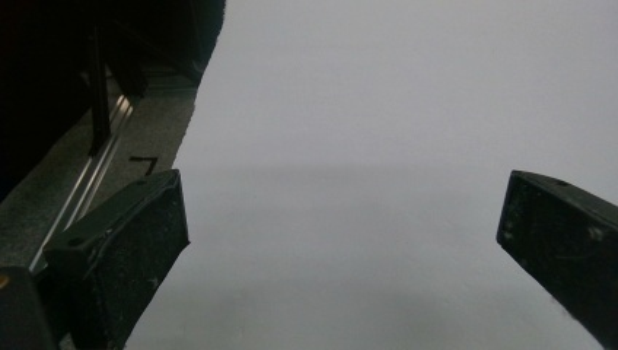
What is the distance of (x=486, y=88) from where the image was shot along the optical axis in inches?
7.82

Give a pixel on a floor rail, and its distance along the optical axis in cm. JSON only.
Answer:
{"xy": [94, 181], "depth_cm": 70.0}

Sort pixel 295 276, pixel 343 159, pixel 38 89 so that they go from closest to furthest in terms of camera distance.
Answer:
pixel 295 276, pixel 343 159, pixel 38 89

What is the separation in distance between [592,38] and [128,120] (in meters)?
0.882

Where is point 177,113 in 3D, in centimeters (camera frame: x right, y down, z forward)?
(-34.2, -16.1, 81.7)

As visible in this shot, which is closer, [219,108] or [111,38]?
[219,108]

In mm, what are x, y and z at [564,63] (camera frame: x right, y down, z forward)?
(174, -76, 213)

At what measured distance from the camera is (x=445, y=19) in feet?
0.829

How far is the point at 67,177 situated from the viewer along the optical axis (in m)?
0.723

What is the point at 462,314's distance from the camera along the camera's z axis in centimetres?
11.8

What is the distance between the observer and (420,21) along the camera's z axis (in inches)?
9.90

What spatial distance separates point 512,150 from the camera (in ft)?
0.544

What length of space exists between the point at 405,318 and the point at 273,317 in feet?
0.163

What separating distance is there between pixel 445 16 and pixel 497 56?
0.060 meters

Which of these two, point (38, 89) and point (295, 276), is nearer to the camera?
point (295, 276)

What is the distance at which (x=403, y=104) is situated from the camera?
0.626 feet

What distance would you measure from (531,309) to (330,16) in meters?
0.238

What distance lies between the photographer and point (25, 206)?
0.681 metres
